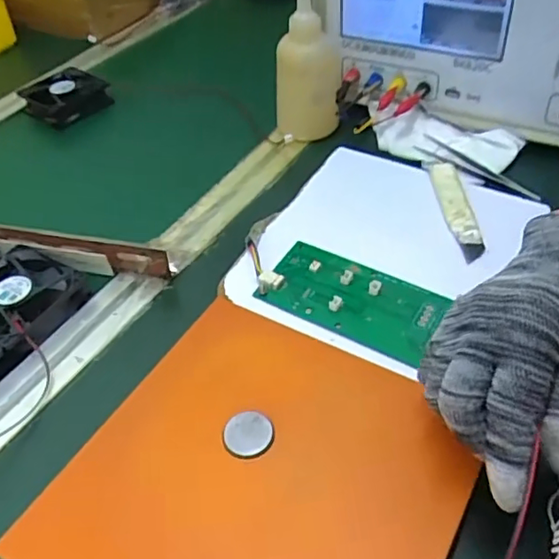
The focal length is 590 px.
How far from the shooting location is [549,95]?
50.5 cm

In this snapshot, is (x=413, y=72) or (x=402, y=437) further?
(x=413, y=72)

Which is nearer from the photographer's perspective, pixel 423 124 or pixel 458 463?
pixel 458 463

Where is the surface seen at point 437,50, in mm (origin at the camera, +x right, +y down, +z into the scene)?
(145, -211, 536)

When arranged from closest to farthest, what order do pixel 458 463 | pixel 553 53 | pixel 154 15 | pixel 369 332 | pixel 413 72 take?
pixel 458 463 → pixel 369 332 → pixel 553 53 → pixel 413 72 → pixel 154 15

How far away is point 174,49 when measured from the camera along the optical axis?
84.0 centimetres

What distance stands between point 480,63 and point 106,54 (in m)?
0.498

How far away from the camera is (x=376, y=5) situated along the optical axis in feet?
1.781

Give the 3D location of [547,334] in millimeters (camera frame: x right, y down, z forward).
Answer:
(118, 24, 263)

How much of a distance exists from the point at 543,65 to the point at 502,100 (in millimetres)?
45

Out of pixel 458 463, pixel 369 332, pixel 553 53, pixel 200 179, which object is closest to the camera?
pixel 458 463

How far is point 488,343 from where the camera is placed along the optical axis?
0.275 meters

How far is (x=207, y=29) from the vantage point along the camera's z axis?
0.873m

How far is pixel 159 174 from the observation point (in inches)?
35.59

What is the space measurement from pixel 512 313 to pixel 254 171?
0.346 metres

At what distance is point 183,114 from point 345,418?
1.979 ft

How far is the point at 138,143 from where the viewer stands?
2.732 ft

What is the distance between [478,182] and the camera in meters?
0.517

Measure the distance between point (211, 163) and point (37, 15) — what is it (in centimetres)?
32.4

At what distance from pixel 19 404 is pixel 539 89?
0.483 meters

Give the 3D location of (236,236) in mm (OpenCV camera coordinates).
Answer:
(-36, -36, 492)

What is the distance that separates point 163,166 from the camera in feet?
2.929

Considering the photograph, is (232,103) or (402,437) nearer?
(402,437)
